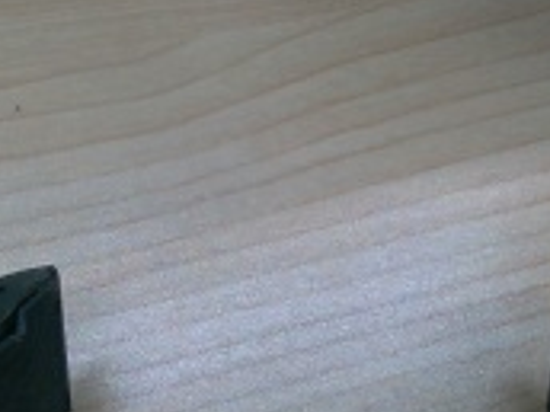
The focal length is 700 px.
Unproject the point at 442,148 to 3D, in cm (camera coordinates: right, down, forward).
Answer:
(3.1, -1.0, 13.1)

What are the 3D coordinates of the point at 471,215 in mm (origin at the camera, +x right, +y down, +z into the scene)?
(34, 2, 123)

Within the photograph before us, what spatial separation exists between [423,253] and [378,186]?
1.5cm

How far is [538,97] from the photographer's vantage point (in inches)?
5.50

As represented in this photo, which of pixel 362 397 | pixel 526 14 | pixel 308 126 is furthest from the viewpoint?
pixel 526 14

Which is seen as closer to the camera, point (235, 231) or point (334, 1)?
point (235, 231)

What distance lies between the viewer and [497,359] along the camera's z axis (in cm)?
10.8

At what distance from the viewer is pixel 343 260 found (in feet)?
0.383

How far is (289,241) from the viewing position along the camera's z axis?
0.118m

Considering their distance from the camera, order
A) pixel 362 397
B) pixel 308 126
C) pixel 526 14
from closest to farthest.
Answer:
pixel 362 397
pixel 308 126
pixel 526 14

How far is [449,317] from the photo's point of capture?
0.367ft

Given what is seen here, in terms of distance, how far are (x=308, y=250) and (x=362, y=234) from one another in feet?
0.033

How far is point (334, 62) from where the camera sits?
143 millimetres

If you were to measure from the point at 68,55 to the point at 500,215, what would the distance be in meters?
0.088

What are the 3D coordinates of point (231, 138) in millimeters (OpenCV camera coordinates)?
(-8, -12, 130)

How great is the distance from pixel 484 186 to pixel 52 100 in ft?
0.269

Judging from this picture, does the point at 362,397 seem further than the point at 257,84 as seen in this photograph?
No

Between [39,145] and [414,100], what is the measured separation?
71 millimetres

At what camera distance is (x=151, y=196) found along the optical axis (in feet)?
0.402

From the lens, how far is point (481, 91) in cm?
14.0

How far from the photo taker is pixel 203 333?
10.8 centimetres

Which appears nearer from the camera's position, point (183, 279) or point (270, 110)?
point (183, 279)
